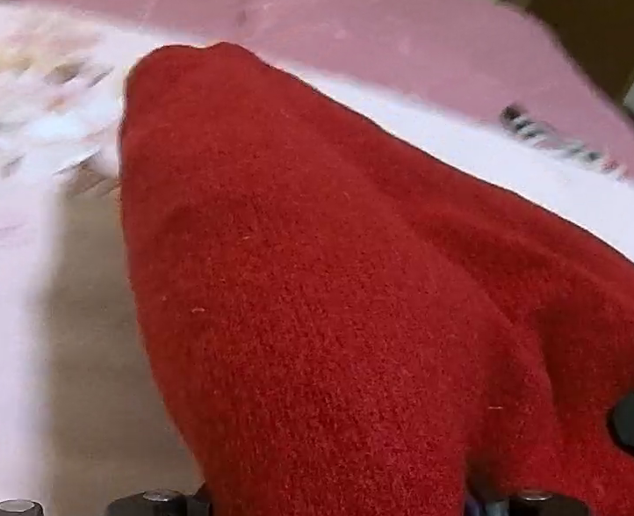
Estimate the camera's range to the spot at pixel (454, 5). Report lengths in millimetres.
around 1766 mm
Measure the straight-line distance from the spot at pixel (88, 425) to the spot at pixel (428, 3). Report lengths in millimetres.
around 1690 mm
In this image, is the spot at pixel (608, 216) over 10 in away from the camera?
yep
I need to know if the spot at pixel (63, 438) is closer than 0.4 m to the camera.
yep
